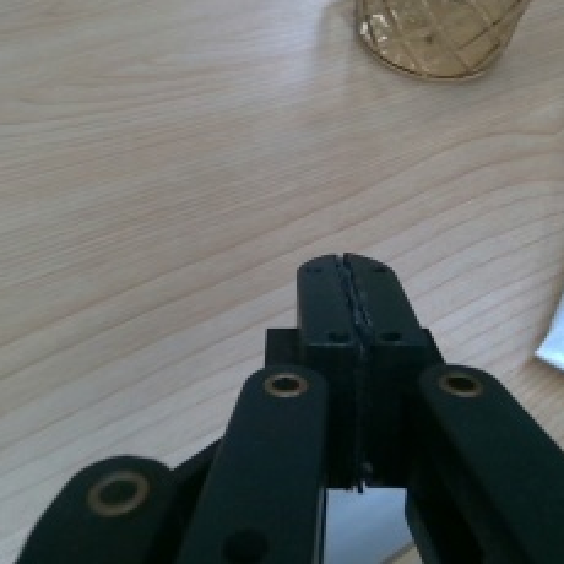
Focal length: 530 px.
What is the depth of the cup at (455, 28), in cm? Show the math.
True size ≈ 6.7 cm
Edge pixels: (356, 28), (516, 28)
Size in pixels = 516 − 356 = 160 px
Distance = focal length × true size ÷ size in pixels = 530 × 6.7 ÷ 160 = 22.2 cm
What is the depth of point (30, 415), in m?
0.153
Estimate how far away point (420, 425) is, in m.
0.073
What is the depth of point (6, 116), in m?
0.211
